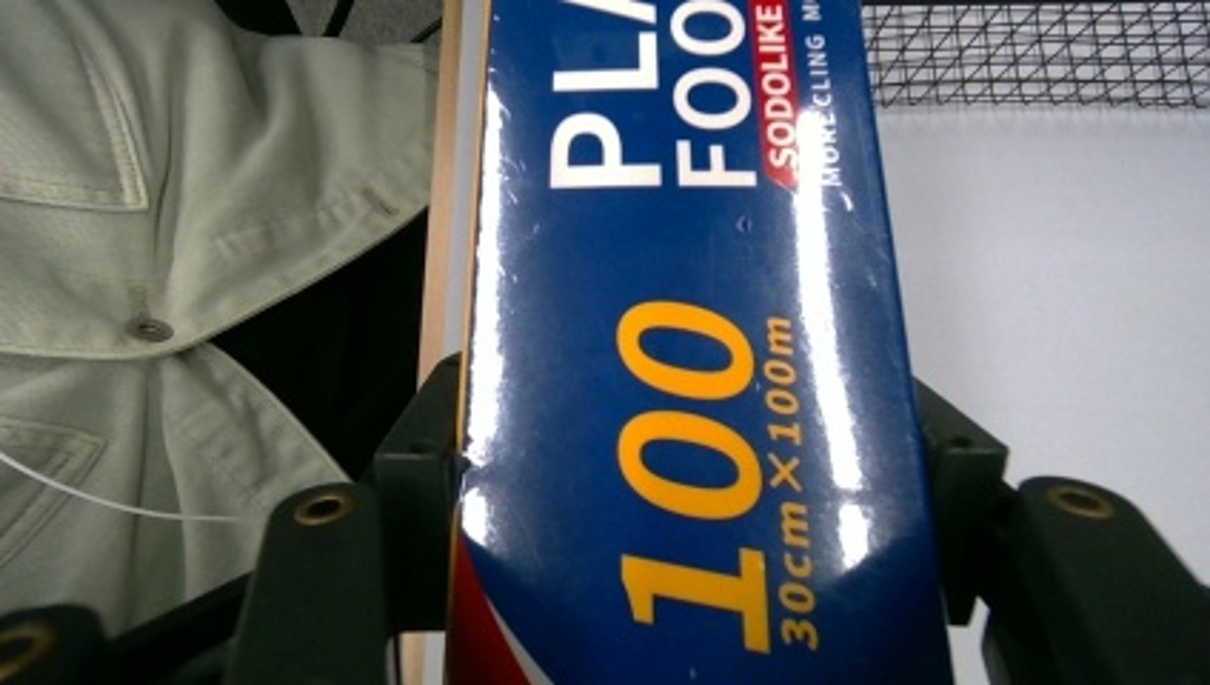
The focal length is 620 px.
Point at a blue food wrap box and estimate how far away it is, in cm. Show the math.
Location: (683, 286)
Edge pixels: (469, 342), (906, 342)
Apparent size = 906 - 469 = 437 px
Actual size ≈ 5.8 cm
Depth = focal length · actual size / apparent size = 620 · 5.8 / 437 = 8.2 cm
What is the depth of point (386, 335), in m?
0.357
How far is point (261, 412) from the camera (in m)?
0.309
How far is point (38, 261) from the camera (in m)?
0.250
